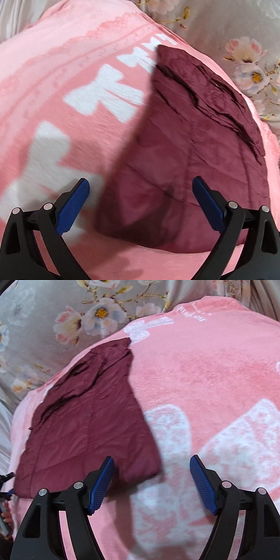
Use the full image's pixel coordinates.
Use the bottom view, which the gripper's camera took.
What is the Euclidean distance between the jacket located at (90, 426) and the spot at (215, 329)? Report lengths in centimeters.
Best guess: 37.5 cm.
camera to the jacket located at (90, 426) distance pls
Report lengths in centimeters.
Close to 19.7 cm.
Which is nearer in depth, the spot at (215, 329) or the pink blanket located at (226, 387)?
The pink blanket located at (226, 387) is the nearer one.
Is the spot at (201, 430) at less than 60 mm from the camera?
no
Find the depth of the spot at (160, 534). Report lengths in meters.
0.086 m.
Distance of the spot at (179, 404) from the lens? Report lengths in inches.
Estimated at 6.4 in.
